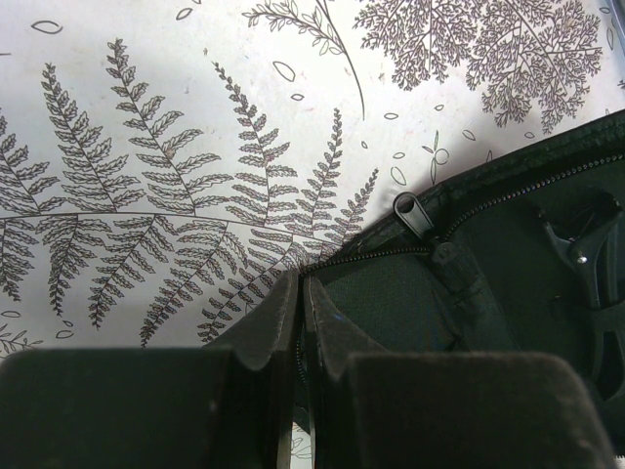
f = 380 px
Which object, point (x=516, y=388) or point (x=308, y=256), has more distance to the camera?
Point (x=308, y=256).
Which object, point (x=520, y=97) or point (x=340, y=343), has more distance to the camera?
Point (x=520, y=97).
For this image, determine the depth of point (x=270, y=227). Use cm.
14.1cm.
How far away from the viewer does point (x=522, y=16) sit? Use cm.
14.8cm.
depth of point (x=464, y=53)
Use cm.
14.4cm.
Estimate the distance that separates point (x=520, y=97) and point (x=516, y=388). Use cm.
16.3cm.
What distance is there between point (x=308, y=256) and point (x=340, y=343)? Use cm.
7.1cm.
